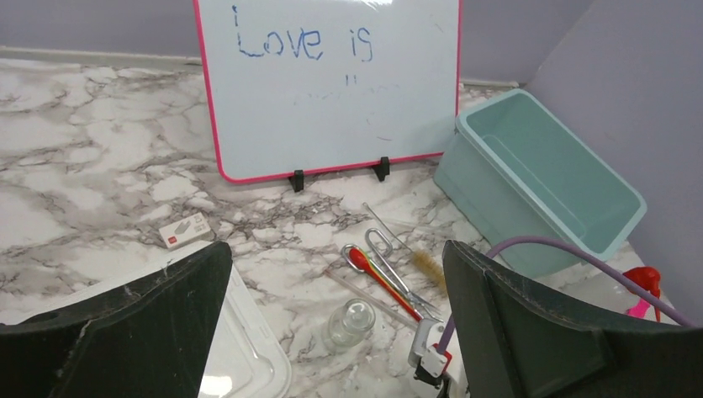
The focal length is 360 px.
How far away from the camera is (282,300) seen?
1.533 feet

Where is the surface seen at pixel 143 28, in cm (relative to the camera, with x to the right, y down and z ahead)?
(-34.1, -27.9, 59.8)

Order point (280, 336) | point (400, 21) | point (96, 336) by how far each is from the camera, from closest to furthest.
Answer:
1. point (96, 336)
2. point (280, 336)
3. point (400, 21)

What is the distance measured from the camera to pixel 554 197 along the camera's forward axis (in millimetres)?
675

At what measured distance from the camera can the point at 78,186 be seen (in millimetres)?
474

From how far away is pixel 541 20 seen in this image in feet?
2.684

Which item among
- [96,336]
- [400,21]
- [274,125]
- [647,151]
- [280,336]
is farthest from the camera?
[647,151]

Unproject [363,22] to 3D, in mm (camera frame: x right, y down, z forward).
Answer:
(18, -262, 542)

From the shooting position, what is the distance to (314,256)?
0.515 meters

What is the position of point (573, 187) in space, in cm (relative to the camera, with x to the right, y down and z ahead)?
(39.9, -2.1, 64.3)

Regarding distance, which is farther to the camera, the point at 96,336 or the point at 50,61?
the point at 50,61

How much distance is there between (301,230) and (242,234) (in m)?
0.083

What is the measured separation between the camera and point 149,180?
507 mm

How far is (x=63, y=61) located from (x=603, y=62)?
41.07 inches

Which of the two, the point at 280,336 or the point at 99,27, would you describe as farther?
the point at 99,27

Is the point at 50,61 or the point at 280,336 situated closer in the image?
the point at 280,336

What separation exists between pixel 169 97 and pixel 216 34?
0.614ft

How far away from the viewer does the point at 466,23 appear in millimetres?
770

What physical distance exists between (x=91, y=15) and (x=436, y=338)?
0.670 m

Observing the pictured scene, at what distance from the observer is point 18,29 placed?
554 mm

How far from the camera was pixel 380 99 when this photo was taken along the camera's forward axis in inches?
23.02

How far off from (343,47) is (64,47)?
452mm

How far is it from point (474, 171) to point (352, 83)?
0.763 ft
